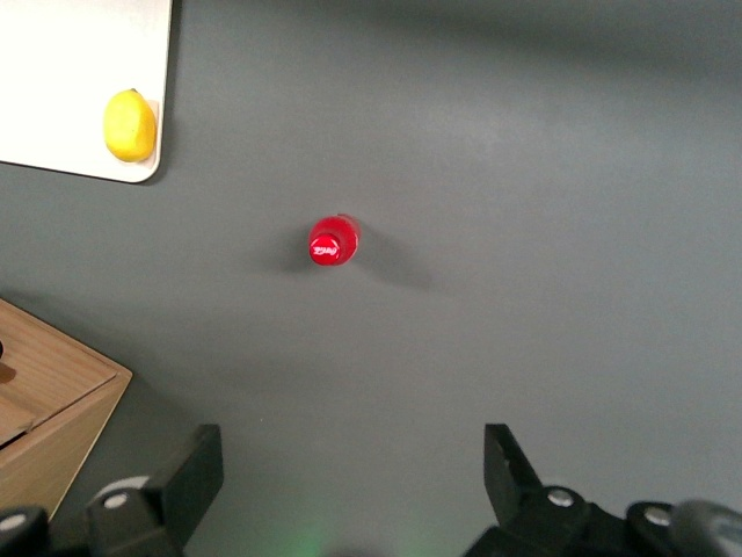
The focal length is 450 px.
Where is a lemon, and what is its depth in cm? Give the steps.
Pixel: (130, 125)
Opposite edges: (130, 89), (130, 161)
Apparent span = 161 - 89 = 72 px
True span ≈ 8.1 cm
Distance from the camera = focal length · true span / apparent span = 450 · 8.1 / 72 = 50.6 cm
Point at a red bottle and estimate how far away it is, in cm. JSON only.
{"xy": [333, 243], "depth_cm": 39.7}
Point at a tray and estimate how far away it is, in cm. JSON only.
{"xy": [70, 70], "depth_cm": 53.7}
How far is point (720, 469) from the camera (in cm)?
66.1
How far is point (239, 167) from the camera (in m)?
0.566
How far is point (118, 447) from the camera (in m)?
0.634
